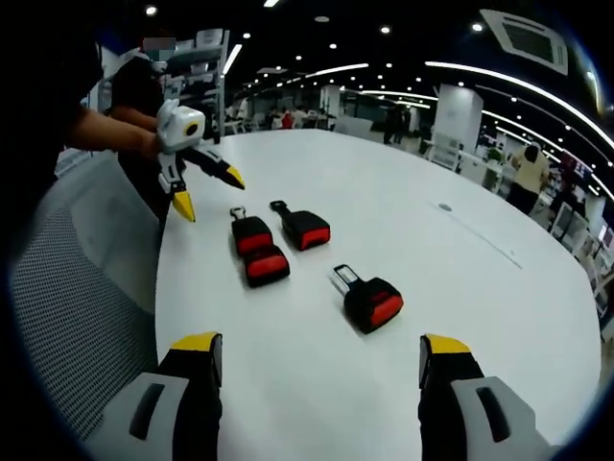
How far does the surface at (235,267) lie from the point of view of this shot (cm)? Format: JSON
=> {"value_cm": 25.0}
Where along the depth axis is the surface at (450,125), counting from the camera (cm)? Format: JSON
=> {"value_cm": 347.1}
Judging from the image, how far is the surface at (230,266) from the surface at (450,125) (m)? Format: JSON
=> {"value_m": 5.397}
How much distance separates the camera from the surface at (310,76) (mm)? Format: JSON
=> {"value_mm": 4781}
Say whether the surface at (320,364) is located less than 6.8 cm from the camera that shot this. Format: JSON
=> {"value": false}
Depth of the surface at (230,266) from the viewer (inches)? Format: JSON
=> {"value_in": 9.9}
